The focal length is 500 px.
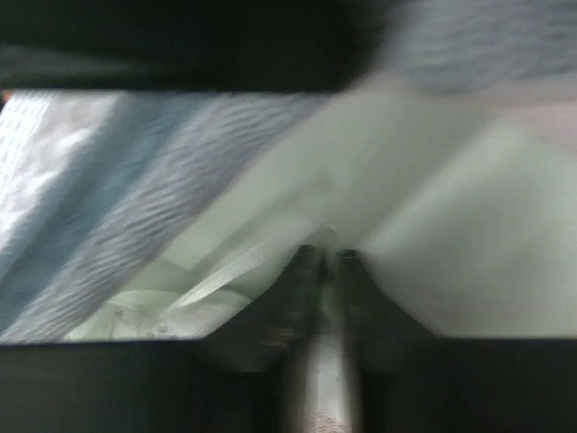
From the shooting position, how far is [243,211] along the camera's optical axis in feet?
0.521

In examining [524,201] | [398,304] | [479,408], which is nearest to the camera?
[479,408]

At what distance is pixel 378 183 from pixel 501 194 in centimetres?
3.6

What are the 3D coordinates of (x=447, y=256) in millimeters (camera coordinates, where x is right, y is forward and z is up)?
(47, 144, -12)

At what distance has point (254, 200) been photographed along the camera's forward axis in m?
0.158

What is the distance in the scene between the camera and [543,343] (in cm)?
3.4

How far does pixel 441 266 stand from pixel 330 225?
3.6cm

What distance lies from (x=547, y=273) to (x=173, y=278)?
11.3 cm

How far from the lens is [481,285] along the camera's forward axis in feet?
0.467

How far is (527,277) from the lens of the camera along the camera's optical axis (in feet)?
0.458

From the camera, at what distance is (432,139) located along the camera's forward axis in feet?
0.484

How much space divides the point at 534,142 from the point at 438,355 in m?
0.124

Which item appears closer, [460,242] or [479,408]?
[479,408]

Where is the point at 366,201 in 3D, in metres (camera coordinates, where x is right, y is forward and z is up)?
(0.024, 0.152, 0.005)

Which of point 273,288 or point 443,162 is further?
point 443,162

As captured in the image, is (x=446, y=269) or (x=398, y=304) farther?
(x=446, y=269)

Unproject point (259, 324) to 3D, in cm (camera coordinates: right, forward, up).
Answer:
(-0.5, 9.3, -2.0)

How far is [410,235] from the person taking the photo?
5.80 inches

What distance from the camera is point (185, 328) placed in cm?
15.2

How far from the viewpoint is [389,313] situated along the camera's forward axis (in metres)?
0.096

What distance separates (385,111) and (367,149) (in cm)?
1.3

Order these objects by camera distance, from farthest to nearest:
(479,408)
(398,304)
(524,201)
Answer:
(524,201) → (398,304) → (479,408)
